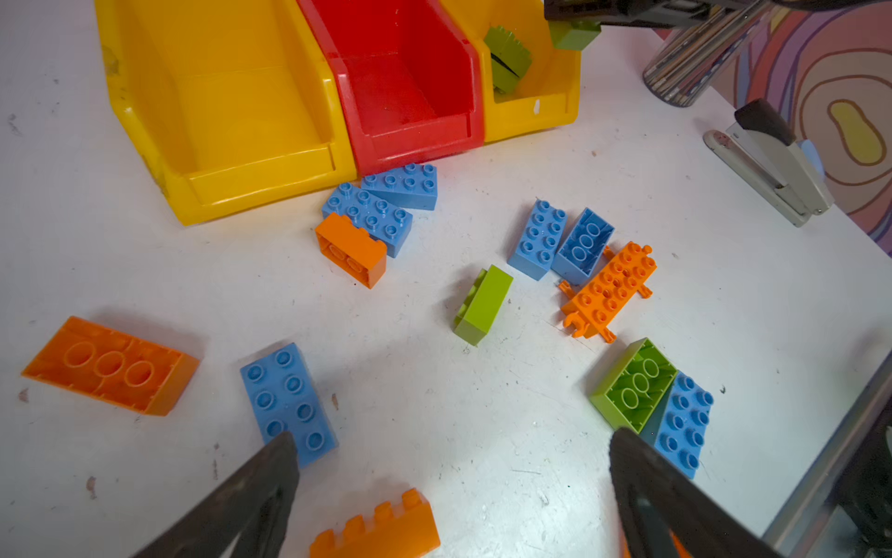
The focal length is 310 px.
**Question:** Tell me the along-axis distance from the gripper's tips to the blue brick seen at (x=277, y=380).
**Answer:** Still 7.7 centimetres.

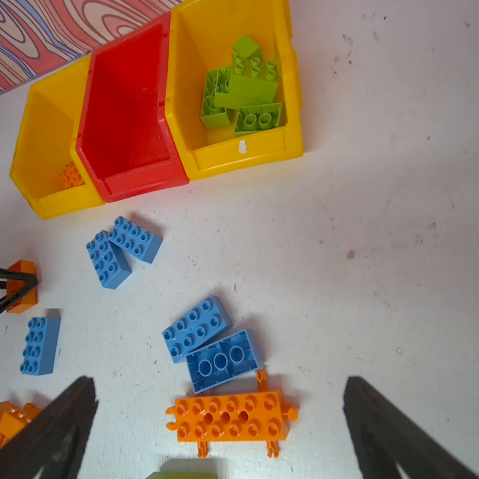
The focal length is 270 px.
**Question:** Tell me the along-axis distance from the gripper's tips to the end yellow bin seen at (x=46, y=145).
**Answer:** Still 34.8 centimetres.

